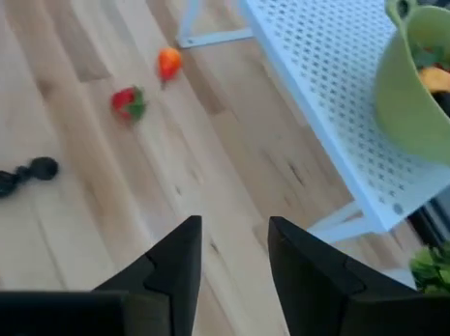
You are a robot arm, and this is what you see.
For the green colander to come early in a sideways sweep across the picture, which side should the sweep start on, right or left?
right
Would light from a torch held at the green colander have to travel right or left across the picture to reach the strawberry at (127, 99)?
left
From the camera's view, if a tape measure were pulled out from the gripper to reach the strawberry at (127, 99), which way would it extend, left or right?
left
